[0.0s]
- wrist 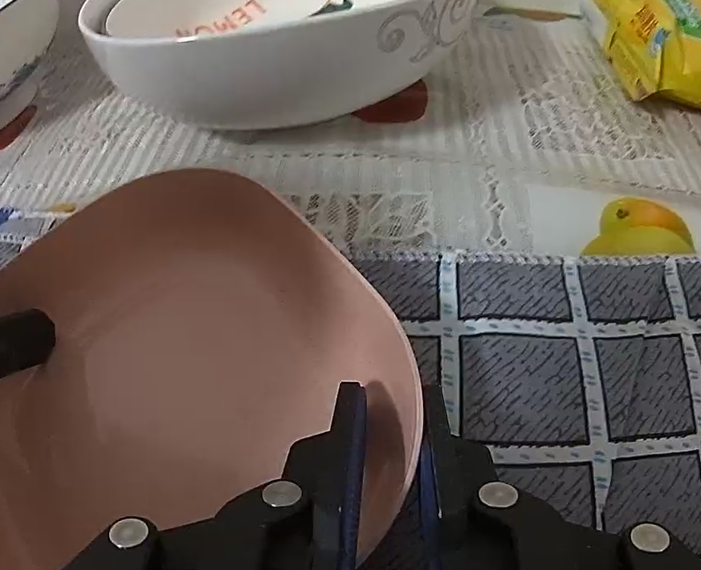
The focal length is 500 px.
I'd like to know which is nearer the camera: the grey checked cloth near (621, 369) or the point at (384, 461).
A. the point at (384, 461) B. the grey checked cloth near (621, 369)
A

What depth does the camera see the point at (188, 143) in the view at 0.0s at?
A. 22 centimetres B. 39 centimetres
A

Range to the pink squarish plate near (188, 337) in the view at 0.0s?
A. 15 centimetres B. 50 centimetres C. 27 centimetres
A

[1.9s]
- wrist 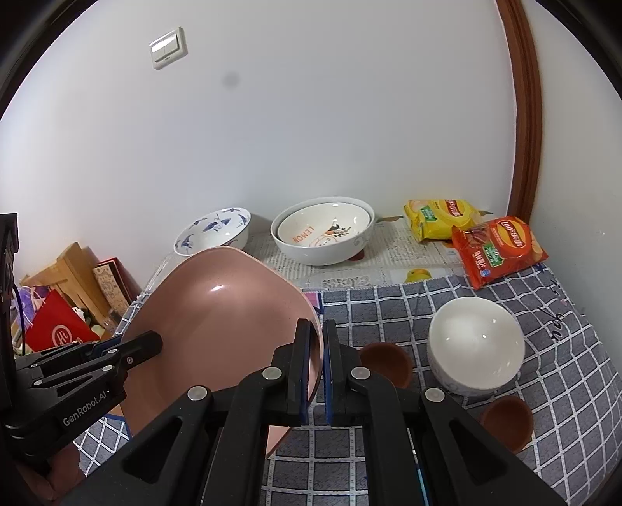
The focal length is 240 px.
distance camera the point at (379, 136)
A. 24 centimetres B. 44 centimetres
B

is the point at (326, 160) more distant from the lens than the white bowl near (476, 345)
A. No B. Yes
B

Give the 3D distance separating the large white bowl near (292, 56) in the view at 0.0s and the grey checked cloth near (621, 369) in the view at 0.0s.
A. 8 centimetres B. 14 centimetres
B

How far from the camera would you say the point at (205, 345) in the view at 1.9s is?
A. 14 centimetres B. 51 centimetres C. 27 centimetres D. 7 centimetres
A

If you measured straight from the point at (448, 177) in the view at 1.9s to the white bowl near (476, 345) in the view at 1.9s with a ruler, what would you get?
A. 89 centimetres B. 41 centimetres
B

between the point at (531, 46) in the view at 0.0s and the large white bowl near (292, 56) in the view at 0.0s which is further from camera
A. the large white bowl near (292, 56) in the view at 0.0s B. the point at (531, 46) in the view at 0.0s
B

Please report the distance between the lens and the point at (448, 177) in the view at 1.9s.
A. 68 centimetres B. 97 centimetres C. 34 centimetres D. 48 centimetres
D

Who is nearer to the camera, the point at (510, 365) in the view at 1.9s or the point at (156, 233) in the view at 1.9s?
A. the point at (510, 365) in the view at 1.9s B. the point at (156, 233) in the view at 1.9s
A

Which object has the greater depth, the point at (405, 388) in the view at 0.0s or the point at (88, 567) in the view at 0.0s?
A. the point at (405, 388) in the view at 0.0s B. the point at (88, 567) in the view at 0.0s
A

